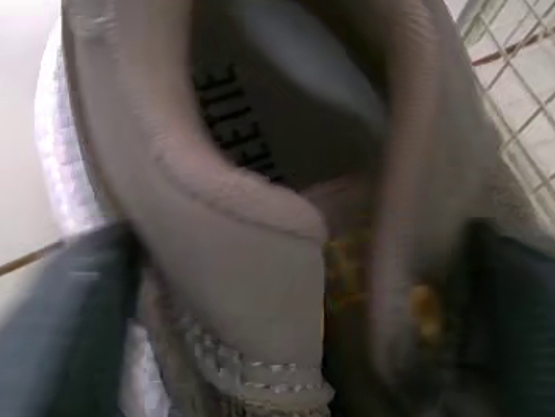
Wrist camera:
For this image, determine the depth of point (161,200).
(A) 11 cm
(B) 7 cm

B

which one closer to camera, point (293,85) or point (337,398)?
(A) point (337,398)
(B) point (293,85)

A

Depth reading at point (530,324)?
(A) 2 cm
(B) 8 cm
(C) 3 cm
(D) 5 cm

B

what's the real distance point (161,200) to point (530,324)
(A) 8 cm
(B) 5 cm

B

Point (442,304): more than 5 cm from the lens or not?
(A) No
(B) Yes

B

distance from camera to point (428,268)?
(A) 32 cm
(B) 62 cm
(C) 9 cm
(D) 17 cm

C

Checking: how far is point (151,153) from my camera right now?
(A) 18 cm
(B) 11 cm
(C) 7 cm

C

